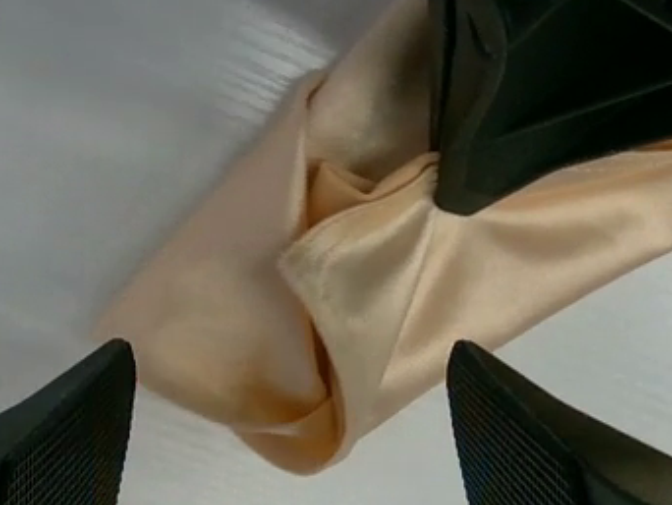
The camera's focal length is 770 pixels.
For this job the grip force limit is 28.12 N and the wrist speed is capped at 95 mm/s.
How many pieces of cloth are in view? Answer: There is one piece of cloth.
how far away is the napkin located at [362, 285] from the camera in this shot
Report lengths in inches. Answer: 7.2
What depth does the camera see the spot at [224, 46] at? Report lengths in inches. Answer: 7.5
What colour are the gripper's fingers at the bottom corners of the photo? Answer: Black
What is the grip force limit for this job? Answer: 28.12 N
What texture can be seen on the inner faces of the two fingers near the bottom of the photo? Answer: They have a fine grid-like texture.
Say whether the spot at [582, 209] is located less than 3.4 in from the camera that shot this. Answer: Nope
